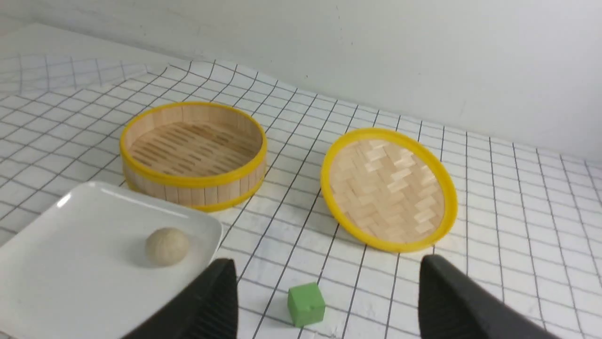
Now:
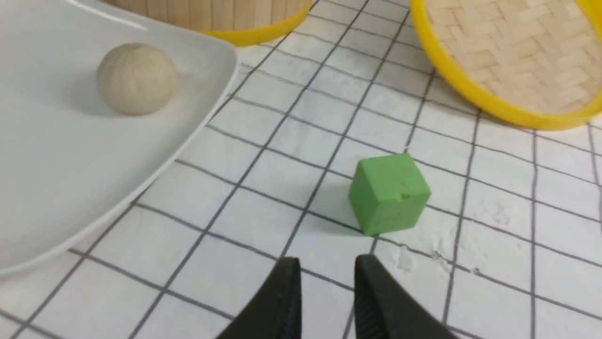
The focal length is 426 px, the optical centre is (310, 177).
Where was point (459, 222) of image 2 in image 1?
[347, 316]
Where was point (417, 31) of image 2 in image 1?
[325, 199]
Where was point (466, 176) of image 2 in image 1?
[354, 287]
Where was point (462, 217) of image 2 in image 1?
[349, 313]
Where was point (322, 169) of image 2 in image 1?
[273, 289]
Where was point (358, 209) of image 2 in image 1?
[291, 313]
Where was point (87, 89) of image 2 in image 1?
[136, 251]
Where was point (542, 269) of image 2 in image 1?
out of view
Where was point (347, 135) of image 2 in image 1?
[287, 266]
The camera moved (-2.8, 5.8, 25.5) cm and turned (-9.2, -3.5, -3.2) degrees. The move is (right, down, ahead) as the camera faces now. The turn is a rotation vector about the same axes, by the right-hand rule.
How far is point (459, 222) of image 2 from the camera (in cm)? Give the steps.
In image 1: (347, 316)
Lens distortion: small
Without the rotation = (347, 316) rotated by (9.2, 3.5, 3.2) degrees = (366, 247)
Disparity in x = 366 − 459 = -93 px
Pixels from centre = 366 − 310 = 56 px
Depth = (focal length × move right − pixels from centre × move ahead) / disparity = (426 × (-2.8) − 56 × 25.5) / (-93) = (-1192.8 − 1428) / (-93) = -2620.8 / (-93) = 28.2 cm
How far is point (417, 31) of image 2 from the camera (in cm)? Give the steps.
In image 1: (325, 199)
Lens distortion: small
Without the rotation = (325, 199) rotated by (9.2, 3.5, 3.2) degrees = (352, 132)
Disparity in y = 132 − 31 = 101 px
Pixels from centre = 132 − 177 = -45 px
Depth = (focal length × move down − pixels from centre × move ahead) / disparity = (426 × 5.8 − (-45) × 25.5) / 101 = (2470.8 − (-1147.5)) / 101 = 3618.3 / 101 = 35.8 cm
